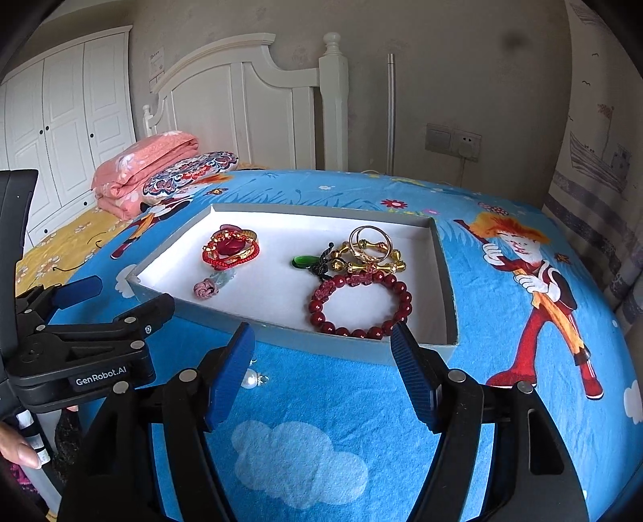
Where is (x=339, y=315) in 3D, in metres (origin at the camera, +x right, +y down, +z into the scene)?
(0.013, 0.040, 0.196)

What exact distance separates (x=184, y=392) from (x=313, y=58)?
978 mm

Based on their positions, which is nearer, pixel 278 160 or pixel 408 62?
pixel 408 62

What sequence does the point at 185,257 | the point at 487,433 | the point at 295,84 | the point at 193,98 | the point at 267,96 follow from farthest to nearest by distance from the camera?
1. the point at 193,98
2. the point at 267,96
3. the point at 295,84
4. the point at 185,257
5. the point at 487,433

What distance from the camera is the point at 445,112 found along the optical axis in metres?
0.578

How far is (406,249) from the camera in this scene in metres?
0.262

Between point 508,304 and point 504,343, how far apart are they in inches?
2.08

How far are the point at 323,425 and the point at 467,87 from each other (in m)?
0.839

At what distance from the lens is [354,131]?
761mm

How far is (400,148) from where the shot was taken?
28.38 inches

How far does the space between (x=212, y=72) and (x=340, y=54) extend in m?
0.650

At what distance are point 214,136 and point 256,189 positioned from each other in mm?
863

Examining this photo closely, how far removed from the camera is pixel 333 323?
190mm

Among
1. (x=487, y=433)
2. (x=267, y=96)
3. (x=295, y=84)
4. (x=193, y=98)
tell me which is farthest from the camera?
(x=193, y=98)

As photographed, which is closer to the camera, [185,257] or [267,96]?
[185,257]

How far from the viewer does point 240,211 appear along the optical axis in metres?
0.317

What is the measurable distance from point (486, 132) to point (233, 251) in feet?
2.489

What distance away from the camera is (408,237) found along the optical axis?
0.276 metres

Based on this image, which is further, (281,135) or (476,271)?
(281,135)

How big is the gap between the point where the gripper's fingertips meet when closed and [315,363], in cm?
4.8

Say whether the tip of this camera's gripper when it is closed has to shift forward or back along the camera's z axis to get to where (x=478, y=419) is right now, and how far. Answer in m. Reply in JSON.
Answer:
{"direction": "back", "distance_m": 0.080}

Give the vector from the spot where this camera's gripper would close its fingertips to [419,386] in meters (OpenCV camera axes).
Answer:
(0.033, 0.006, -0.054)

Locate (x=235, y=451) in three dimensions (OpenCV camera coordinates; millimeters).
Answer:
(-53, 113, 112)

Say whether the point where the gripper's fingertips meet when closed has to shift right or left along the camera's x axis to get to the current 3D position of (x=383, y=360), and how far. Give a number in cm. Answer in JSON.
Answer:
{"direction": "right", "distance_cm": 3.9}

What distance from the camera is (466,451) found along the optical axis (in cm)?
4.0

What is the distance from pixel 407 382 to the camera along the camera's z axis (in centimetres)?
8.7

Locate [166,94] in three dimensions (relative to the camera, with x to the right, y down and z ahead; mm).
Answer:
(-950, -1040, 1004)
